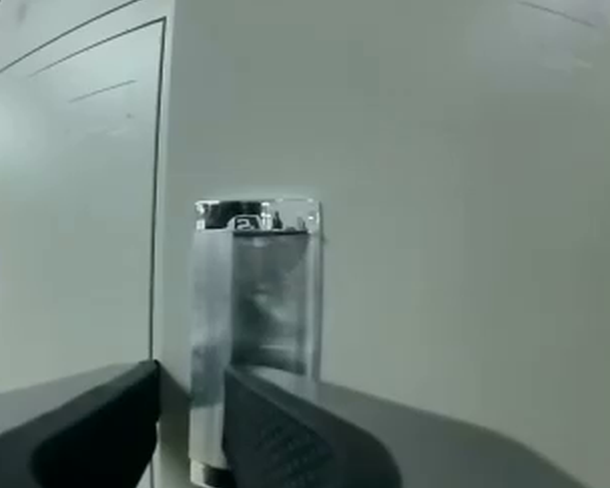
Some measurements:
(1) Which is the closer of the two, pixel 446,344 or pixel 9,272?
Solution: Pixel 446,344.
(2) Pixel 65,107 is how far from the camera, in inches? Roughly is fine. Write numbers in words.
Solution: Seven inches.
(3) Need depth of the recessed handle seen at 251,308 from the camera. Measure in inches. Roughly is fine. Write numbers in words.
Solution: Six inches.
(4) What is the true 3D distance from pixel 9,272 to the recessed handle seen at 251,308, in inches? Roughly is fine. Write numbers in words.
Solution: Eight inches.
(5) quick q: pixel 442,233 under 3.3 inches from the cam?
Solution: Nope.
(6) I want to know how far pixel 241,235 is from the camera. Measure in inches. Roughly is fine. Write numbers in words.
Solution: Six inches.
